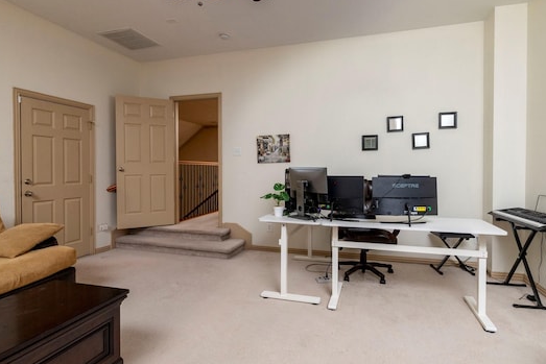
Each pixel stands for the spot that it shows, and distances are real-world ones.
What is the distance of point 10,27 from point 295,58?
321 cm

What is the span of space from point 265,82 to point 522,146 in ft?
10.5

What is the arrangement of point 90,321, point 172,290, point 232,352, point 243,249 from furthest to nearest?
1. point 243,249
2. point 172,290
3. point 232,352
4. point 90,321

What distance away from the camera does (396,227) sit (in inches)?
89.2

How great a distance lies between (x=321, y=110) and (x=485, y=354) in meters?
3.03

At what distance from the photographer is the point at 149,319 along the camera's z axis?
228cm

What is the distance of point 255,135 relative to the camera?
416 cm

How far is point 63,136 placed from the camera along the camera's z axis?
3.73m

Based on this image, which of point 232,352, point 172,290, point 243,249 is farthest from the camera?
point 243,249

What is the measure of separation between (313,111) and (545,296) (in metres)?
3.15

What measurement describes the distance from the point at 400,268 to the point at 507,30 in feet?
9.38

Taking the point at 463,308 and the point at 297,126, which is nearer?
the point at 463,308

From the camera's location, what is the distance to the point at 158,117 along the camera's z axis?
4474 millimetres

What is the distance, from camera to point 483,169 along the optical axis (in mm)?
3136

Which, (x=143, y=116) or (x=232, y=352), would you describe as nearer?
(x=232, y=352)

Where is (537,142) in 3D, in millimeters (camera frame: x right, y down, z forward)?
(2592, -390, 2579)

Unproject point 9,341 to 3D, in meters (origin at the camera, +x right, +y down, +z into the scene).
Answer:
(-1.07, 0.65, 1.24)

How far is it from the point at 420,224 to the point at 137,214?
386cm

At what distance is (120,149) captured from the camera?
425 cm

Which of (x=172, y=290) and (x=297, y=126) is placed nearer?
(x=172, y=290)

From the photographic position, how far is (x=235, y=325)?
2.16m

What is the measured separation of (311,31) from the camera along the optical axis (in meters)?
3.49

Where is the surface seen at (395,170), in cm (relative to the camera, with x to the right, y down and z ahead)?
(156, -15, 347)
